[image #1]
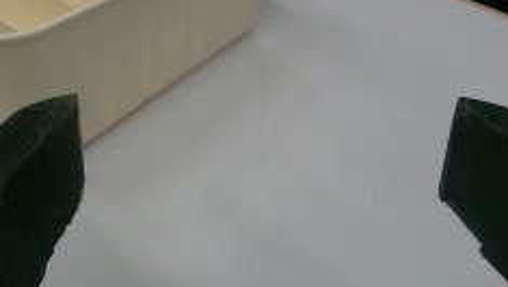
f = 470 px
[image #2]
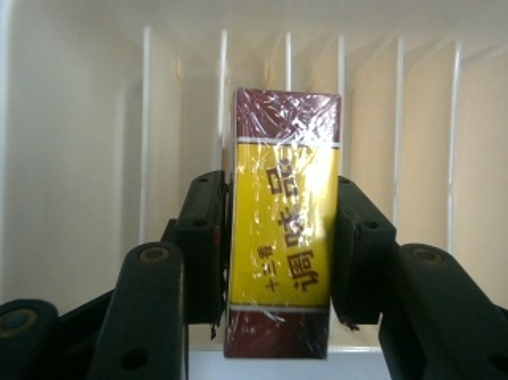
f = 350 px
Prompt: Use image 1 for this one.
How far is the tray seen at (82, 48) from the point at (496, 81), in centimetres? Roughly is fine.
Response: 32 cm

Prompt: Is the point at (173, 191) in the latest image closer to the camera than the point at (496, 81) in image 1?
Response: yep

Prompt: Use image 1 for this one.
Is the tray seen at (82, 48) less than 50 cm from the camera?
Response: yep

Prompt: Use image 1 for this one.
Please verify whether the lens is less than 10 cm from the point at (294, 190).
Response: nope

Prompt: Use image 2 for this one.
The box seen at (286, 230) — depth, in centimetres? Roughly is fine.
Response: 8 cm

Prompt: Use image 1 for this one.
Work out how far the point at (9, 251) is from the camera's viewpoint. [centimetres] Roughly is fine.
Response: 6 cm

